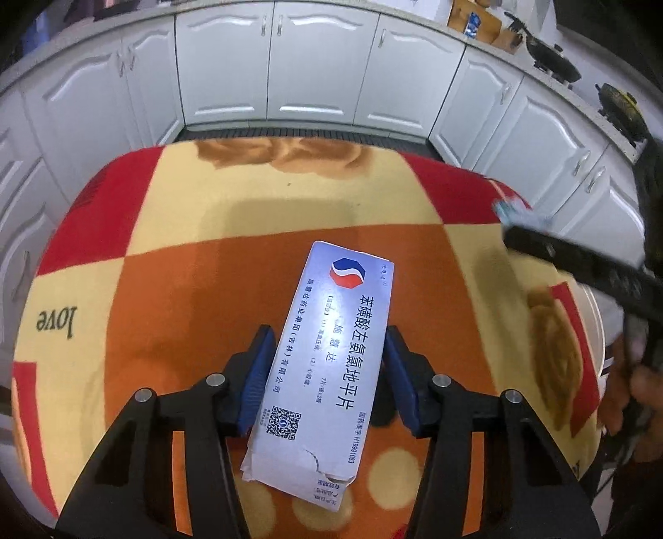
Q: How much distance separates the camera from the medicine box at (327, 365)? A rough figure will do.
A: 97 mm.
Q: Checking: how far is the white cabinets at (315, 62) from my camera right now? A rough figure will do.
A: 882 mm.
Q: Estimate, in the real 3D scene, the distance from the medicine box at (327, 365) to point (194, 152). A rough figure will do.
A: 235 mm.
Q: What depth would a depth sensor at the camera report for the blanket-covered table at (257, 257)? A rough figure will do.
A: 159 mm.
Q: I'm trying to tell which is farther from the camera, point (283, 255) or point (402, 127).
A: Point (402, 127).
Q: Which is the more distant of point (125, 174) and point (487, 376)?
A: Point (125, 174).
